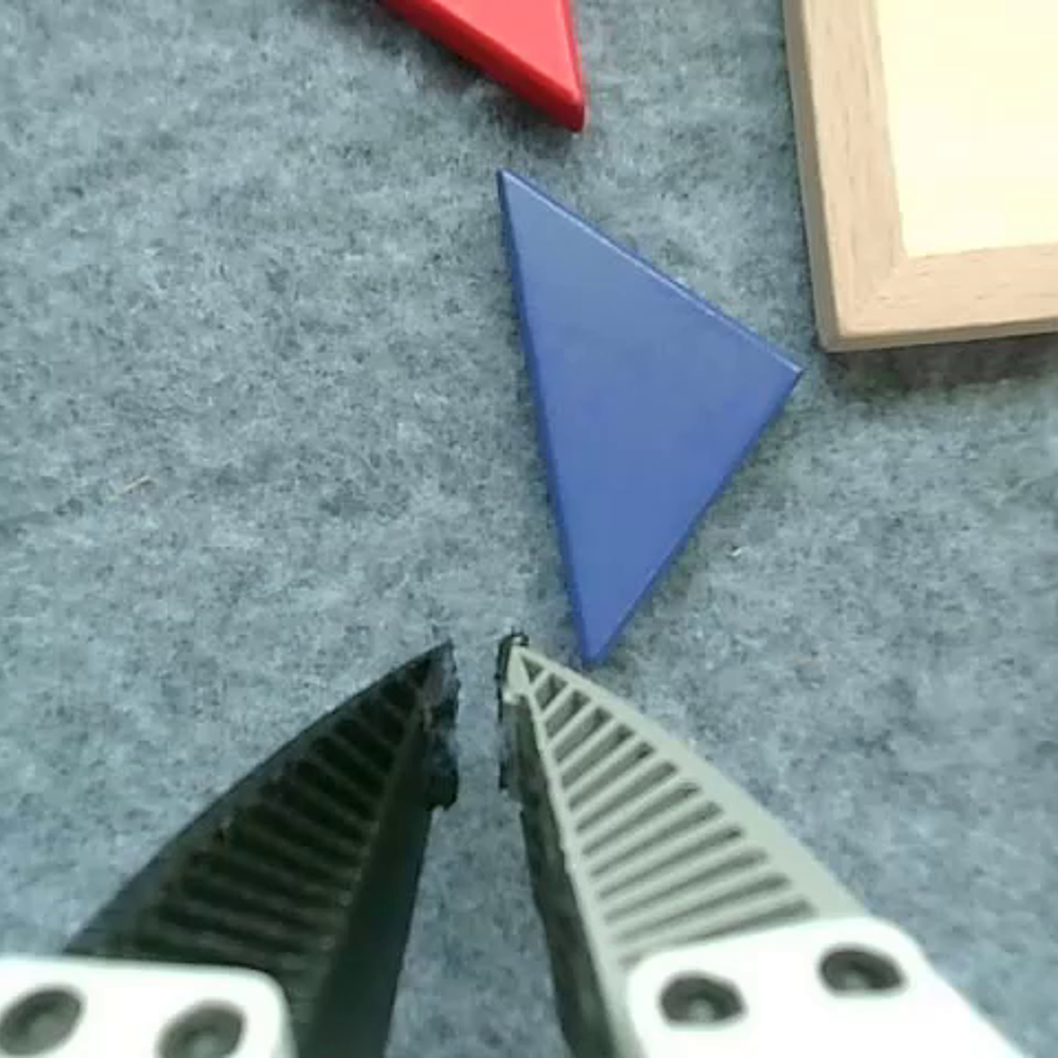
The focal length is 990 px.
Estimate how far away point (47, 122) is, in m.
0.141
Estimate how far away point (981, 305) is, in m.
0.125
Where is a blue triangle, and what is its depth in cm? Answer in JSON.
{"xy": [660, 391], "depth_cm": 12.6}
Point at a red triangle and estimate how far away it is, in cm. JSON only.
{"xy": [519, 42], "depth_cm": 12.9}
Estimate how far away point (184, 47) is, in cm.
14.0
